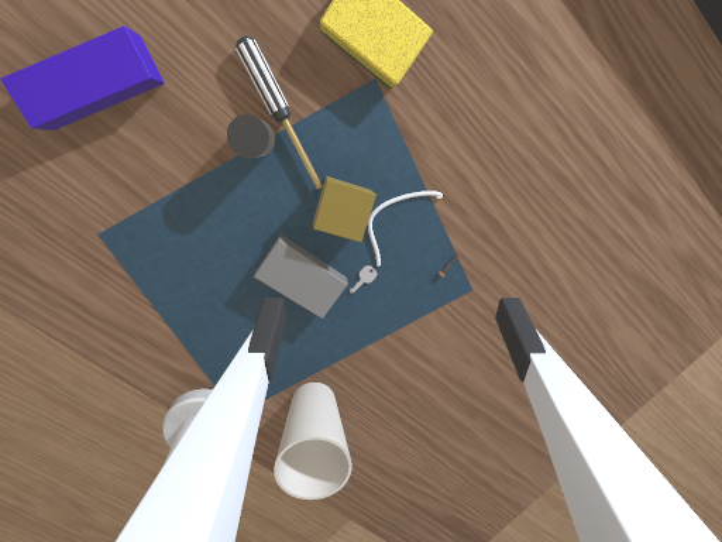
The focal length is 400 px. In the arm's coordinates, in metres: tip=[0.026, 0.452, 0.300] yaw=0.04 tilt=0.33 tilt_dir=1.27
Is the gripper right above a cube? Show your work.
Cube: at (343, 209)
Going straight down, the gripper lands at: (344, 208)
Error right in the picture ≈ -0.001 m
Error up in the picture ≈ -0.001 m
Picture right, in the arm's axes = (cos(yaw), sin(yaw)) = (cos(0.04), sin(0.04)) = (0.999, 0.040)
Picture up, in the arm's axes = (-sin(yaw), cos(yaw)) = (-0.040, 0.999)
Move = error right · picture right + error up · picture up = -0.001 · (0.999, 0.040) + (-0.001) · (-0.040, 0.999) = (-0.001, -0.001) m
Target = tip + move = (0.026, 0.452) + (-0.001, -0.001) = (0.025, 0.451) m
Distance to move = √((-0.001)² + (-0.001)²) = 0.001 m
Lined up (within 0.02 m)? 0.001 < 0.02, so yes
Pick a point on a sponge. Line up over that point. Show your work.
Sponge: at (377, 35)
Going straight down, the gripper lands at: (344, 208)
Error right in the picture ≈ 0.033 m
Error up in the picture ≈ 0.154 m
Picture right, in the arm's axes = (cos(yaw), sin(yaw)) = (cos(0.04), sin(0.04)) = (0.999, 0.040)
Picture up, in the arm's axes = (-sin(yaw), cos(yaw)) = (-0.040, 0.999)
Move = error right · picture right + error up · picture up = 0.033 · (0.999, 0.040) + 0.154 · (-0.040, 0.999) = (0.027, 0.155) m
Target = tip + move = (0.026, 0.452) + (0.027, 0.155) = (0.053, 0.607) m
Distance to move = √(0.027² + 0.155²) = 0.157 m
Lined up to begin with (within 0.02 m)? 0.157 ≥ 0.02, so no
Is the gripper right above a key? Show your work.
Key: at (364, 277)
Going straight down, the gripper lands at: (344, 208)
Error right in the picture ≈ 0.026 m
Error up in the picture ≈ -0.086 m
Picture right, in the arm's axes = (cos(yaw), sin(yaw)) = (cos(0.04), sin(0.04)) = (0.999, 0.040)
Picture up, in the arm's axes = (-sin(yaw), cos(yaw)) = (-0.040, 0.999)
Move = error right · picture right + error up · picture up = 0.026 · (0.999, 0.040) + (-0.086) · (-0.040, 0.999) = (0.029, -0.085) m
Target = tip + move = (0.026, 0.452) + (0.029, -0.085) = (0.055, 0.367) m
Distance to move = √(0.029² + (-0.085)²) = 0.090 m
Lined up (within 0.02 m)? 0.090 ≥ 0.02, so no
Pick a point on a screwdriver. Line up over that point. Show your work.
Screwdriver: at (271, 93)
Going straight down, the gripper lands at: (344, 208)
Error right in the picture ≈ -0.066 m
Error up in the picture ≈ 0.106 m
Picture right, in the arm's axes = (cos(yaw), sin(yaw)) = (cos(0.04), sin(0.04)) = (0.999, 0.040)
Picture up, in the arm's axes = (-sin(yaw), cos(yaw)) = (-0.040, 0.999)
Move = error right · picture right + error up · picture up = -0.066 · (0.999, 0.040) + 0.106 · (-0.040, 0.999) = (-0.070, 0.103) m
Target = tip + move = (0.026, 0.452) + (-0.070, 0.103) = (-0.044, 0.555) m
Distance to move = √((-0.070)² + 0.103²) = 0.125 m
Lined up to begin with (within 0.02 m)? 0.125 ≥ 0.02, so no
